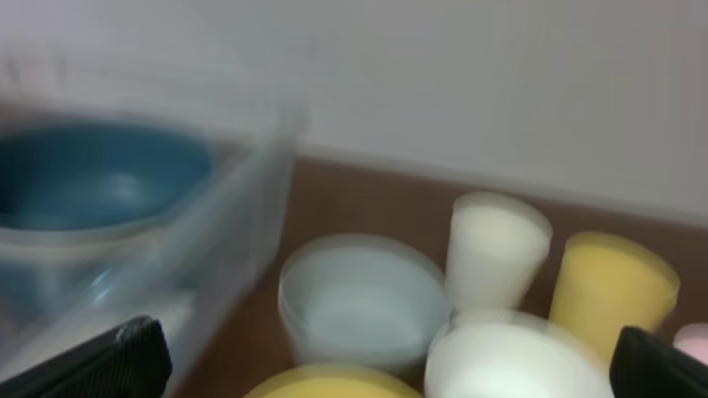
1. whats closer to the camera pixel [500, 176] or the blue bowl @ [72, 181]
The closer one is the blue bowl @ [72, 181].
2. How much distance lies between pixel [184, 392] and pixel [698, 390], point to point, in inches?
Estimated: 11.5 inches.
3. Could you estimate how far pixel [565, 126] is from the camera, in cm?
Roughly 56.8 centimetres from the viewpoint.
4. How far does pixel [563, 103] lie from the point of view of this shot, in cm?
Close to 55.5 centimetres.
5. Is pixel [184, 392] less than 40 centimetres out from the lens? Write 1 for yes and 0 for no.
1
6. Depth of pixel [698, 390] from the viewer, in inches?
2.6 inches from the camera.
